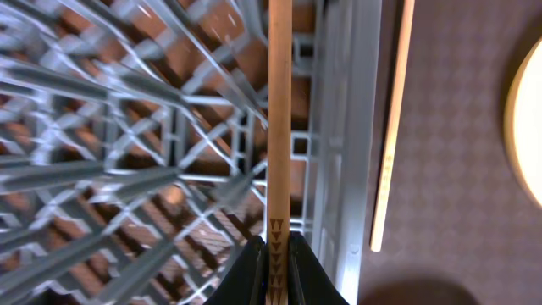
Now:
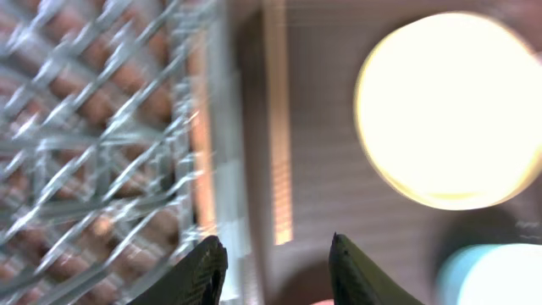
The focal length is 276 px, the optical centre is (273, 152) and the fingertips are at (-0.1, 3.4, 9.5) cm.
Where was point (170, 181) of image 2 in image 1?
[260, 155]
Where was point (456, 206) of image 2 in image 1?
out of view
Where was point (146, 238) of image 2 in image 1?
[223, 217]
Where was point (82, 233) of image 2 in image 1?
[154, 202]
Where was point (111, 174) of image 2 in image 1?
[191, 137]
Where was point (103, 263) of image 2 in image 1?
[174, 238]
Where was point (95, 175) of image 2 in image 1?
[172, 136]
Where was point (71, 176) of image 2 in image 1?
[147, 132]
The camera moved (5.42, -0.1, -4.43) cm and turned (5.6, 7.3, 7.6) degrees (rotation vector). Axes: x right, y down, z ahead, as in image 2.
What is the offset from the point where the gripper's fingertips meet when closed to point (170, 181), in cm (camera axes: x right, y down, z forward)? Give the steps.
Same point in image 1: (260, 155)
Lens distortion: small
Corrected for the turn = (260, 155) rotated by (-5.6, -7.3, -7.6) degrees = (227, 186)
Shift in x = 227 − 170 = 57 px
Pixels from centre = 227 − 273 = -46 px
Depth = (focal length × move right − pixels from centre × move ahead) ÷ shift = (276 × 5.42 − (-46) × (-4.43)) ÷ 57 = (1495.92 − 203.78) ÷ 57 = 1292.14 ÷ 57 = 22.7 cm
Right of the camera = (x − centre x) × depth ÷ focal length = (170 − 273) × 22.7 ÷ 276 = -8.5 cm
Down from the camera = (y − centre y) × depth ÷ focal length = (181 − 152) × 22.7 ÷ 276 = 2.4 cm
From the fingertips = (right, down, depth) − fingertips = (-8.5, 2.4, 22.7) − (-0.1, 3.4, 9.5) = (-8.4, -1.0, 13.2) cm
Between the fingers? no
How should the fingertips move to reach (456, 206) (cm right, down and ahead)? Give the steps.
Same point in image 1: out of view, so can't triangulate
Estimated depth ≈ 25.9 cm
Right of the camera ≈ 17.4 cm
Down from the camera ≈ 5.1 cm
From the fingertips = (right, down, depth) − fingertips = (17.4, 5.1, 25.9) − (-0.1, 3.4, 9.5) = (17.5, 1.7, 16.4) cm
Between the fingers? no
